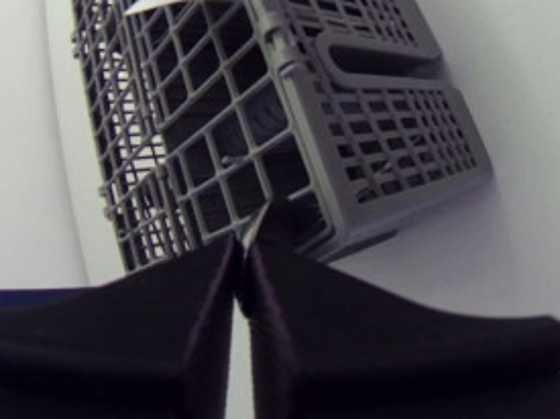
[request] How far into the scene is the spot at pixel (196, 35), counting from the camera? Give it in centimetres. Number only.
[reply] 15.4
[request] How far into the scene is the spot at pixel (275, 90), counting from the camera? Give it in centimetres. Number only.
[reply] 13.1
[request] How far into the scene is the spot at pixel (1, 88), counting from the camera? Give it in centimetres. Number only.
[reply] 62.7
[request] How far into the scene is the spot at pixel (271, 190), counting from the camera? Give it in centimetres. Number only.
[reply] 13.2
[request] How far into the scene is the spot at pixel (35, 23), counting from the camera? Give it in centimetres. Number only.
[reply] 68.8
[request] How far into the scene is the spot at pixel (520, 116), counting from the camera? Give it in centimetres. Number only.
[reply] 18.7
